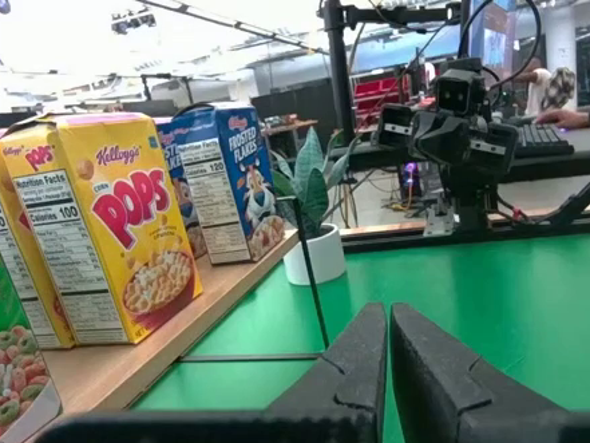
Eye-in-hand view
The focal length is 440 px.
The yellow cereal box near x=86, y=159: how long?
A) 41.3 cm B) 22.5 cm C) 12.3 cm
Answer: C) 12.3 cm
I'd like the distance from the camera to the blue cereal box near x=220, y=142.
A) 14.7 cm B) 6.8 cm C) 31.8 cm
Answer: C) 31.8 cm
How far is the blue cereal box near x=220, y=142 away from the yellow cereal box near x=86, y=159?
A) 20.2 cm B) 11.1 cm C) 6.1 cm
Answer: B) 11.1 cm
